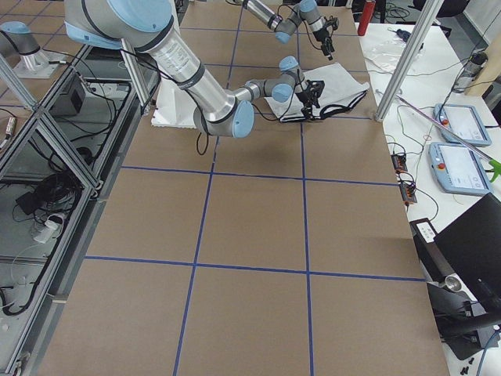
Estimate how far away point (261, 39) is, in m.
1.88
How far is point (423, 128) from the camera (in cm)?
156.5
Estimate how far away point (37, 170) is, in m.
2.17
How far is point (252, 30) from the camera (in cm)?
195.7
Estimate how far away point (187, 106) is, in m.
1.42
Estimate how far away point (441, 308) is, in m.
0.99
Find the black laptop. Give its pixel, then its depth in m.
(460, 262), 0.935 m
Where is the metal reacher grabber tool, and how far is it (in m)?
(493, 165), 1.319 m
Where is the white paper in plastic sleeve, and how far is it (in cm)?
(383, 51), 197.8 cm
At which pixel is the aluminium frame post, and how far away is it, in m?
(429, 13), 1.017 m
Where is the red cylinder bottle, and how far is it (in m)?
(368, 12), 1.985 m
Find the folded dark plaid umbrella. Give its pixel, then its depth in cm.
(401, 33), 207.1 cm
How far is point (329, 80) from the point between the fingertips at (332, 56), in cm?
12.9
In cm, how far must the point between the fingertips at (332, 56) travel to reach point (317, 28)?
18.6
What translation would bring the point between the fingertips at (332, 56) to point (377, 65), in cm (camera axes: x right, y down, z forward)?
37.3, -6.0, 27.4
